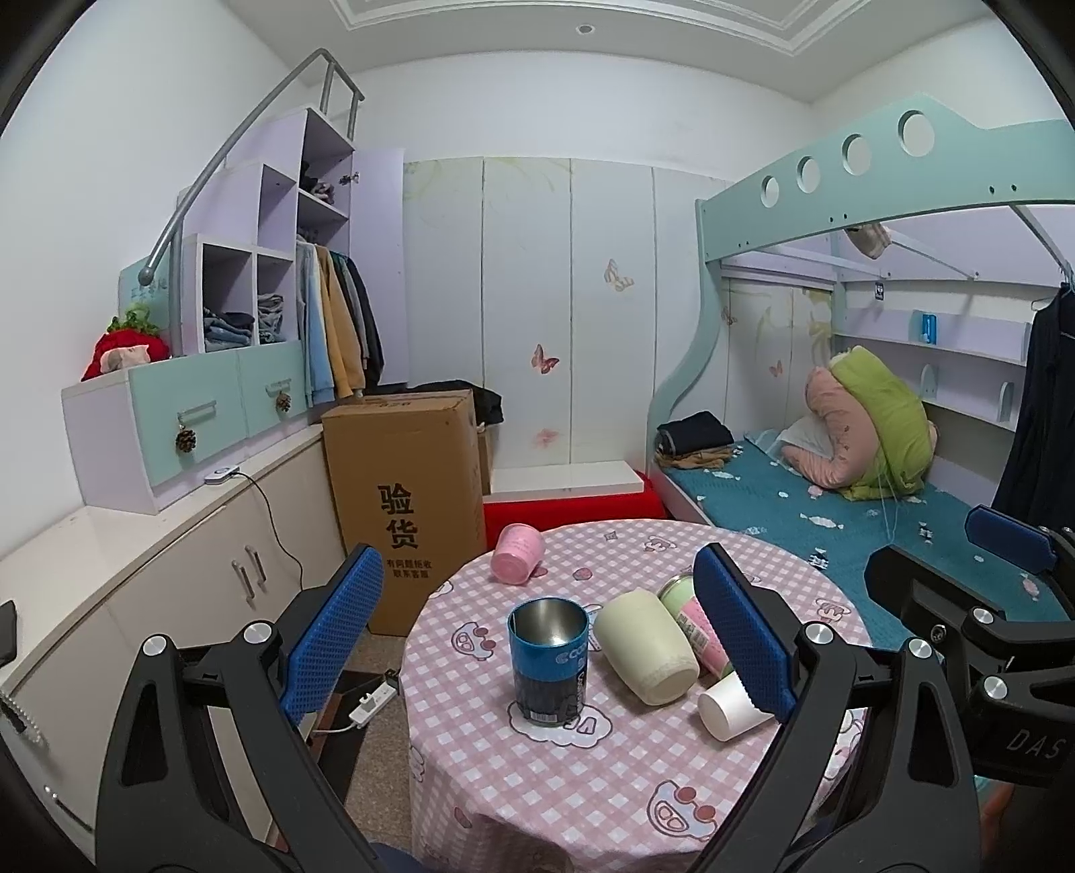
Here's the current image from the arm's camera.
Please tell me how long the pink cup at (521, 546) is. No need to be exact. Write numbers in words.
Nine centimetres
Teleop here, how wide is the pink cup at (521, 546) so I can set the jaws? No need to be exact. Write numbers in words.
Six centimetres
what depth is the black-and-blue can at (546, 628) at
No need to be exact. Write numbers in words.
Thirty-one centimetres
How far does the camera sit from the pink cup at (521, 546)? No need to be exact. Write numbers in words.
Fifty-four centimetres
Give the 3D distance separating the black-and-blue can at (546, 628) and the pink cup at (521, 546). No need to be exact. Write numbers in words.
Twenty-three centimetres
